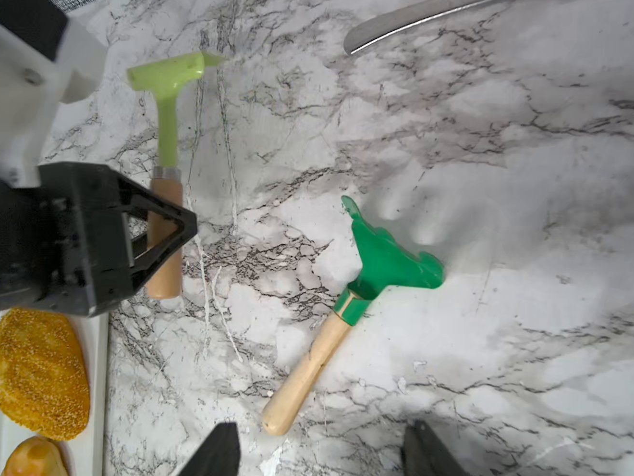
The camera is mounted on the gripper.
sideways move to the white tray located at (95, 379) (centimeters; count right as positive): -23.5
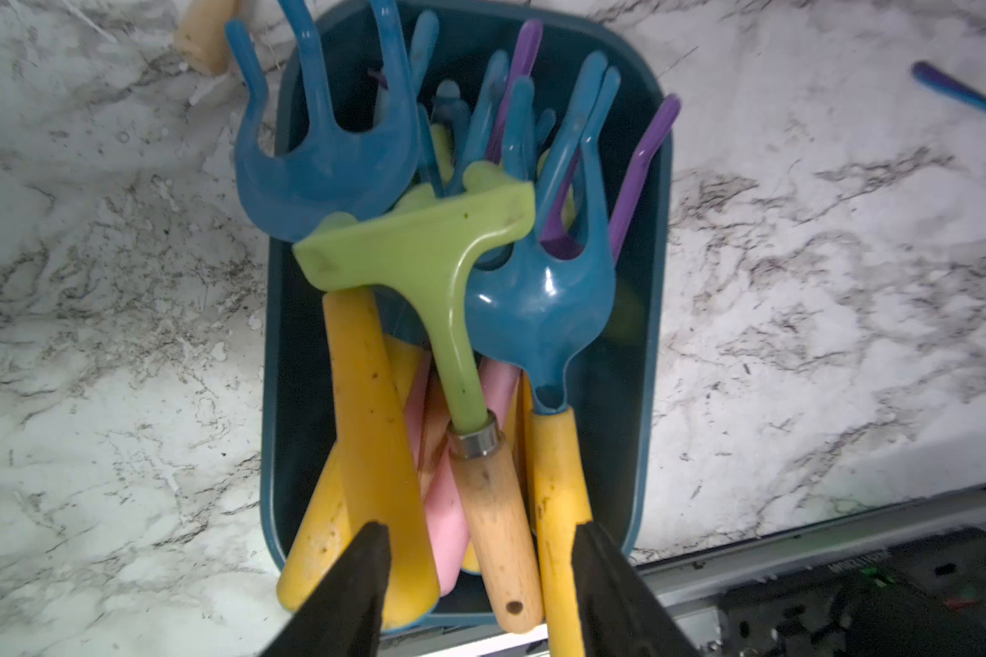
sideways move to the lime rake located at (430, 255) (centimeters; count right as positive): -1.3
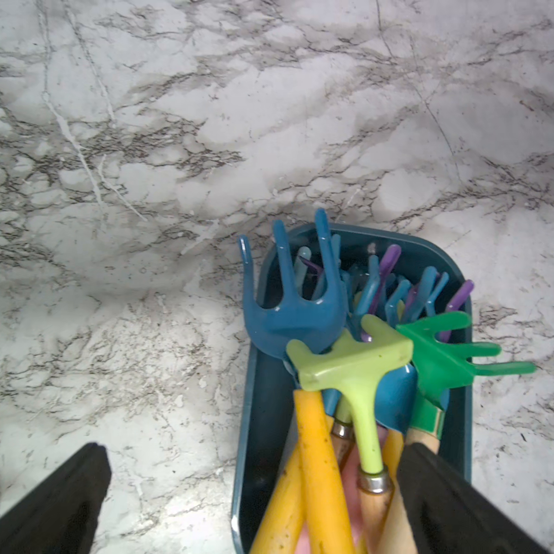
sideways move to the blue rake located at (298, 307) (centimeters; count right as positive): 3.5
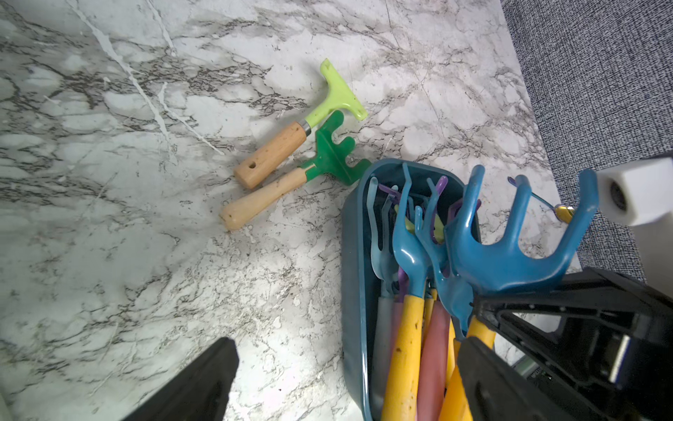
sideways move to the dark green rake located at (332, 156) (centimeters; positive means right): -1.3
